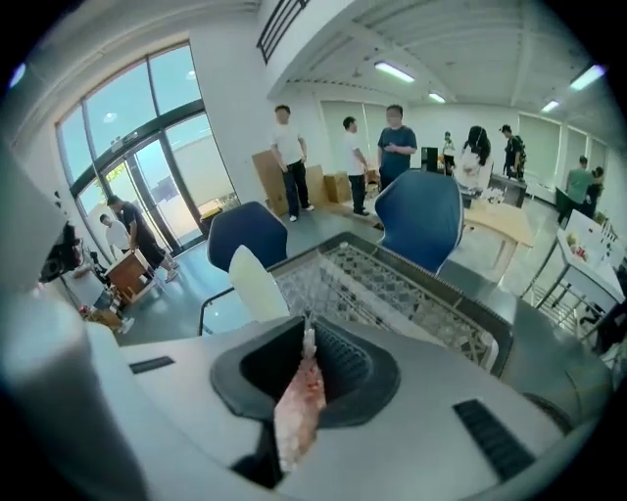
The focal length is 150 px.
**Question:** Range to pixel (315, 216)? Report lengths in feet. A rough figure will do.
**Answer:** 9

**Question:** Range to pixel (295, 204)? Report lengths in feet. A rough figure will do.
**Answer:** 8

**Question:** Range to pixel (190, 254)? Report lengths in feet. A rough figure will do.
**Answer:** 8

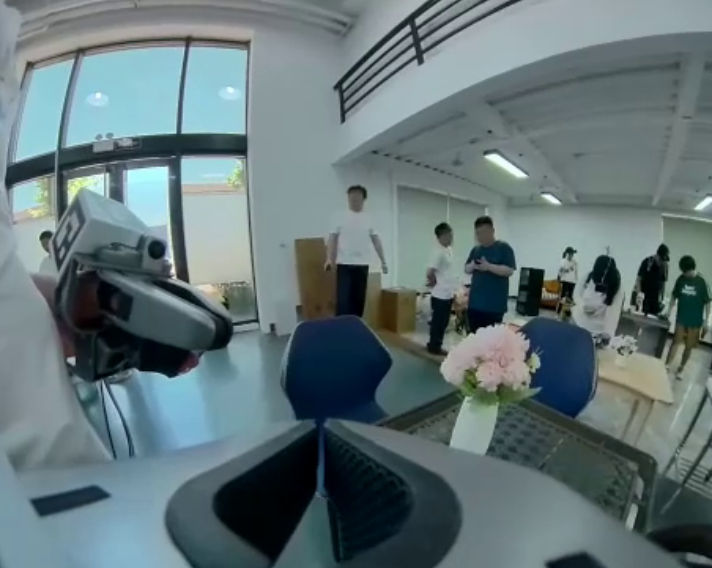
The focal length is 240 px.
**Question:** Range to pixel (421, 302)? Report lengths in feet. A rough figure will do.
**Answer:** 15

**Question:** Range to pixel (237, 249)? Report lengths in feet. A rough figure will do.
**Answer:** 10

**Question:** Range to pixel (323, 170)? Report lengths in feet. A rough figure will do.
**Answer:** 11

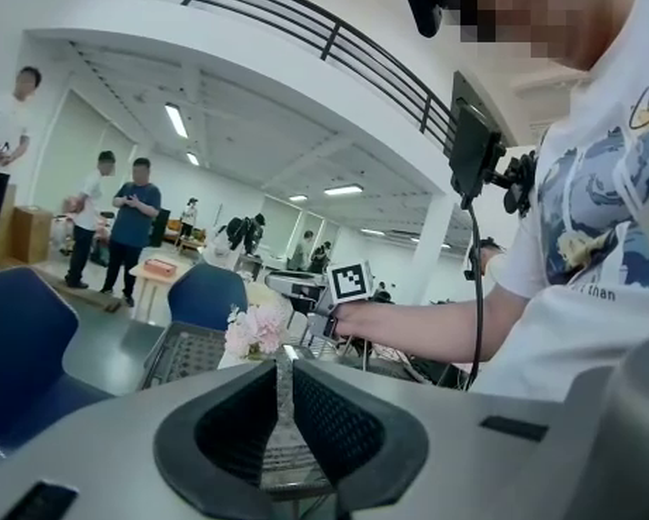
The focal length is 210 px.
**Question:** Range to pixel (164, 228)? Report lengths in feet. A rough figure will do.
**Answer:** 15

**Question:** Range to pixel (224, 65)? Report lengths in feet. A rough figure will do.
**Answer:** 4

**Question:** Range to pixel (366, 238)? Report lengths in feet. A rough figure will do.
**Answer:** 19

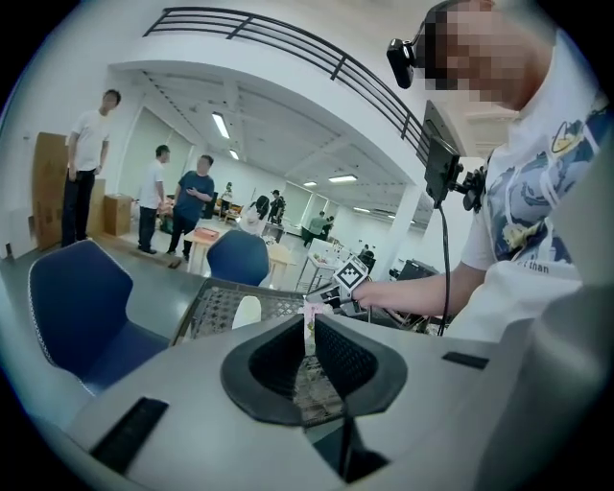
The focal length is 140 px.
**Question:** Range to pixel (357, 177)? Report lengths in feet. A rough figure will do.
**Answer:** 11

**Question:** Range to pixel (224, 163)? Report lengths in feet. A rough figure will do.
**Answer:** 15

**Question:** Range to pixel (265, 299)? Report lengths in feet. A rough figure will do.
**Answer:** 2

